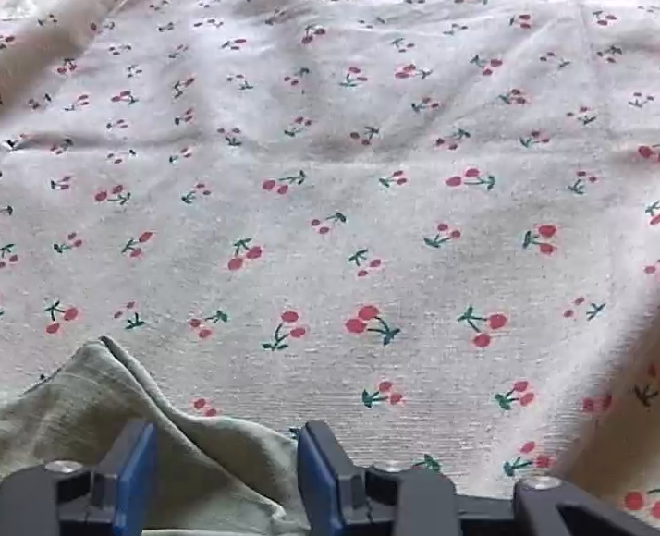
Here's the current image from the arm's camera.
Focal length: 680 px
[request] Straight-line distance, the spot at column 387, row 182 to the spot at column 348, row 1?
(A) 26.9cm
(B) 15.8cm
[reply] B
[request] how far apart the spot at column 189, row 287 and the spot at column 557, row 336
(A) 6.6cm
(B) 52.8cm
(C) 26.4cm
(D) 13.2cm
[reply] D
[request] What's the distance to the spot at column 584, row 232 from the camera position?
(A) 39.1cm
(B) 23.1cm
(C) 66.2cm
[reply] B
